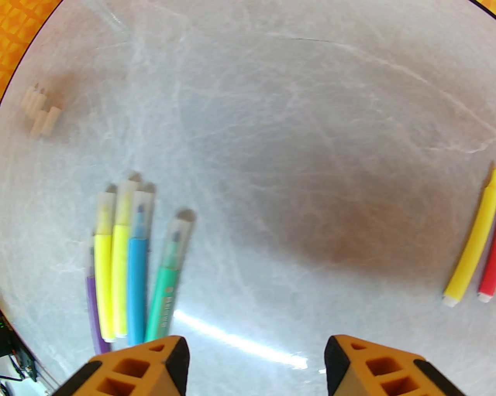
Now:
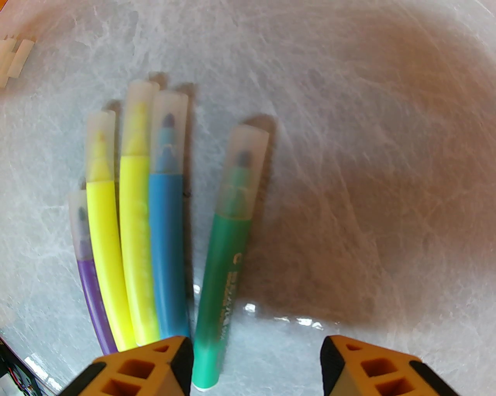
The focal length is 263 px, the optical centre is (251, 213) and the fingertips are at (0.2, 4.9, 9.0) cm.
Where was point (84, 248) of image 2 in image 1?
[91, 271]
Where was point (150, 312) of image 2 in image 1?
[124, 314]
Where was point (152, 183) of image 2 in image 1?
[129, 242]
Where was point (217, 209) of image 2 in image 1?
[161, 263]
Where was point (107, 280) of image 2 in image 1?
[101, 292]
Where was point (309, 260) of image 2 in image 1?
[210, 297]
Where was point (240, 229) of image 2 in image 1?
[172, 275]
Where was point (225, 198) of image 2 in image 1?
[165, 258]
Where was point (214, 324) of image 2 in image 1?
[157, 325]
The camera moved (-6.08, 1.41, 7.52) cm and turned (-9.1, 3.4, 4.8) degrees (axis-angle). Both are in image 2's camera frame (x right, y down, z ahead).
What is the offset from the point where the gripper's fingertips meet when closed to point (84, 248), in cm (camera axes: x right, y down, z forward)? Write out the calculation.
Match in image 1: (91, 271)
Lens distortion: small
Without the rotation = (91, 271) rotated by (9.1, -3.4, -4.8) degrees = (77, 244)
Shift in x = 77 - 84 = -7 px, too small to triangulate
Depth by eye: about 11.2 cm
Right of the camera: about -8.6 cm
Down from the camera: about 1.8 cm
From the fingertips = (right, down, depth) - fingertips = (-8.6, 1.8, 11.2) - (0.2, 4.9, 9.0) = (-8.8, -3.1, 2.2) cm
Between the fingers? no
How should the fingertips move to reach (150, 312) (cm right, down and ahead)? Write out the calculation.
Match in image 1: (124, 314)
Lens distortion: too large to triangulate
Depth by eye: about 11.1 cm
Right of the camera: about -4.8 cm
Down from the camera: about 4.7 cm
From the fingertips = (right, down, depth) - fingertips = (-4.8, 4.7, 11.1) - (0.2, 4.9, 9.0) = (-5.0, -0.2, 2.1) cm
Between the fingers? no
